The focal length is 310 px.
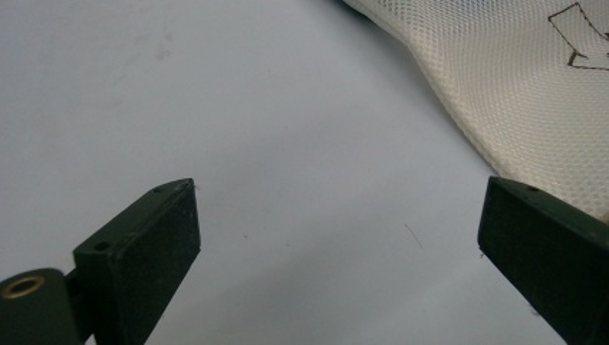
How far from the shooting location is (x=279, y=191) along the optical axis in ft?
0.54

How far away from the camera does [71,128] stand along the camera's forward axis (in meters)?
0.19

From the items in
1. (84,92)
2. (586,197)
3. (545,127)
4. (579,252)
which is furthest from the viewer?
(84,92)

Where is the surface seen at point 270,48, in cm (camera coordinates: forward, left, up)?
(23.2, 2.5, 9.3)

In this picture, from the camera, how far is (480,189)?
0.17m

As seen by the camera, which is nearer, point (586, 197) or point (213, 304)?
point (213, 304)

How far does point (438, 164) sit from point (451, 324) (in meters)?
0.08

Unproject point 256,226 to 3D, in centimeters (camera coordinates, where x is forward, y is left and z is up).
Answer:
(15.5, 2.4, -2.7)

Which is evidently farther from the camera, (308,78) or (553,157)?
(308,78)

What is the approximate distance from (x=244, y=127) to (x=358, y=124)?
0.07m

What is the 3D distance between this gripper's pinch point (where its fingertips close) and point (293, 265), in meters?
0.05

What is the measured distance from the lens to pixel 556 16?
0.754 ft

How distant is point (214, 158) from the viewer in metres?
0.18

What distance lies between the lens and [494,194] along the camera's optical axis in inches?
3.48

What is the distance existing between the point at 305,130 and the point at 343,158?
3.0 cm

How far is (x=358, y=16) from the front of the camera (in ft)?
0.83

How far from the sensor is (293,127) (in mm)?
189

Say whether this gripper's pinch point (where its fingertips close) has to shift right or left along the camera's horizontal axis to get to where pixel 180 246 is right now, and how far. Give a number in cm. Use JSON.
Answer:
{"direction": "left", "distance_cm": 4.3}

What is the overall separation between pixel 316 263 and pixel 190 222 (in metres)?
0.07

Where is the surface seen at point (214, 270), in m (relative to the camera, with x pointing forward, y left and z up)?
(0.143, 0.041, -0.045)

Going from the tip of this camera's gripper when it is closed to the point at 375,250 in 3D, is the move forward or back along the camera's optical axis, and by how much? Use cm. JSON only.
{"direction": "forward", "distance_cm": 3.4}

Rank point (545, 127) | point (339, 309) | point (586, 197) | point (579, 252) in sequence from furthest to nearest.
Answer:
point (545, 127), point (586, 197), point (339, 309), point (579, 252)

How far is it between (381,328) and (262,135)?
11.8cm

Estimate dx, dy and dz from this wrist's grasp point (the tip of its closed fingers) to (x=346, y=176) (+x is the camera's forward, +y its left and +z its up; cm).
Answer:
(5.7, -1.3, 0.6)

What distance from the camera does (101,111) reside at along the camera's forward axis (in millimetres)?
200
